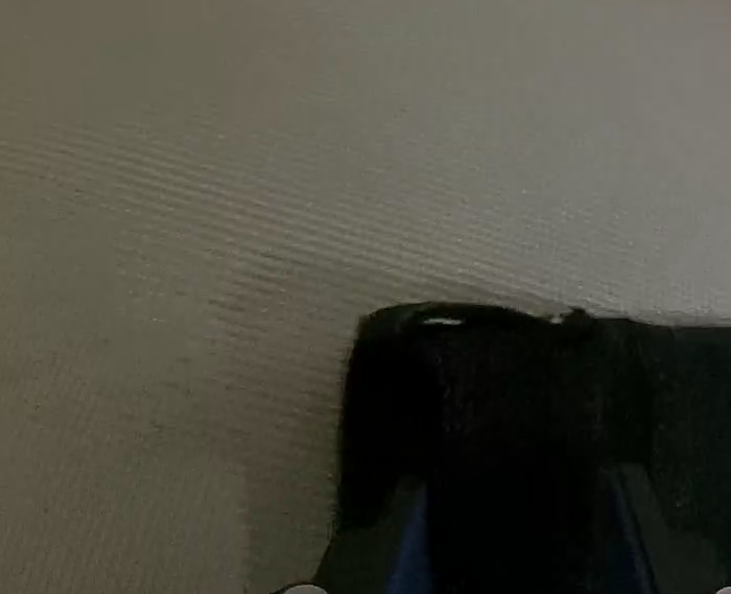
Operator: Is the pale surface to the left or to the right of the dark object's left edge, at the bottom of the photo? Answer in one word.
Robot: Left
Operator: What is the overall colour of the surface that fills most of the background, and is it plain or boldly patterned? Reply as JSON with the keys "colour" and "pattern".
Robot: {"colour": "greyish beige", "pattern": "plain"}
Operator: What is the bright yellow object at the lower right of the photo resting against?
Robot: The large object at the lower right is black, not yellow, and it is against a plain greyish-beige surface.
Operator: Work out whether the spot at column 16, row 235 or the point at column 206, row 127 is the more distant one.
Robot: I'd go with the point at column 206, row 127.
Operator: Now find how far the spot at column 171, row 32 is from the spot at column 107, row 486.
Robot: Somewhere around 13.8 cm.
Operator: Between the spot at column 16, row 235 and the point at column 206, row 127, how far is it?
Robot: Approximately 6.4 cm.
